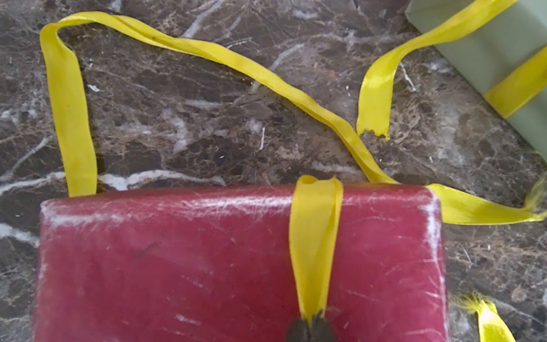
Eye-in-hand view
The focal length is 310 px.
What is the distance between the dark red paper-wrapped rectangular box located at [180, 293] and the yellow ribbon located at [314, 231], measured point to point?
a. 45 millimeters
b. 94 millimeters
a.
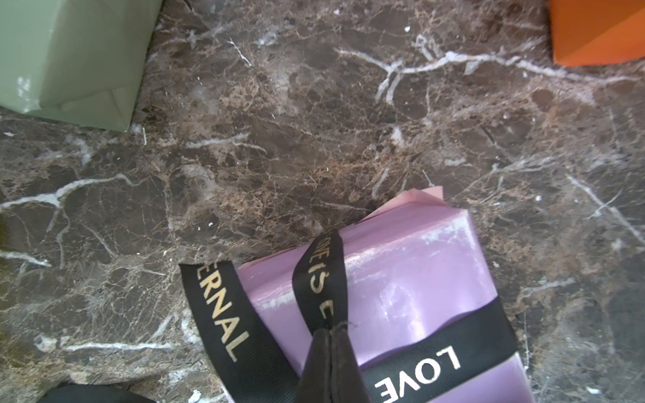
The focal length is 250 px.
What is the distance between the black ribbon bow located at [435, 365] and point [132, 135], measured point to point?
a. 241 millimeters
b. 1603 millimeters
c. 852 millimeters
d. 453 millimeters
a.
